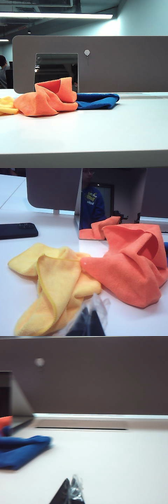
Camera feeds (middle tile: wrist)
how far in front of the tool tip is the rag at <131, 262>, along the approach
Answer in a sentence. Projected onto the approach axis, the distance from the fingertips to the rag at <131, 262> comes to 0.205 m.
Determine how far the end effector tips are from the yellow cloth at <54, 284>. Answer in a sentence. From the fingertips, the distance to the yellow cloth at <54, 284> comes to 0.200 m.
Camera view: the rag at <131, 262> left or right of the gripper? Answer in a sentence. The side of the gripper that the rag at <131, 262> is on is the right.
